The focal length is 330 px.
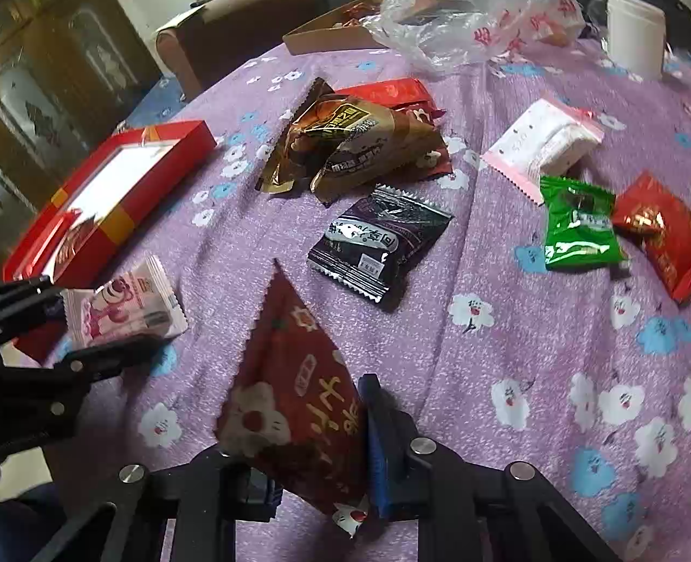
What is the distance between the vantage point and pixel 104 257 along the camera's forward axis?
21.8 cm

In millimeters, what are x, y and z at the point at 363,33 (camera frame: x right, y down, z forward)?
(30, -329, 355)

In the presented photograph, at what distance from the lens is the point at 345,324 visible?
146mm

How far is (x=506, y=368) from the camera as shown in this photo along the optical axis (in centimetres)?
11.5

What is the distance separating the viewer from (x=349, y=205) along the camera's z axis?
189 mm

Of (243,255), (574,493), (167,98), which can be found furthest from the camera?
(167,98)

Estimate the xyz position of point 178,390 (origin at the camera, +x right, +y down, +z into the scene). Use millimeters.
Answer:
(-81, 53, 142)

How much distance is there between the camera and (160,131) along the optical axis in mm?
310

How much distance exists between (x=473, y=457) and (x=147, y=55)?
373.7 centimetres

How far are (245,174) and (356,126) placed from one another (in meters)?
0.12

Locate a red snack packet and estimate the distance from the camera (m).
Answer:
(299, 402), 0.069 m

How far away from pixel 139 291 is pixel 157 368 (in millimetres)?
45

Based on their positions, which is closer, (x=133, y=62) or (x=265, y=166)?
(x=265, y=166)

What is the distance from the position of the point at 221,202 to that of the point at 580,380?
0.800 ft

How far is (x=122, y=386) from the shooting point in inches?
5.98

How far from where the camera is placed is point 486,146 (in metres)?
0.19

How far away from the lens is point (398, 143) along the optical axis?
174mm

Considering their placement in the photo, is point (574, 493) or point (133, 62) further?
point (133, 62)
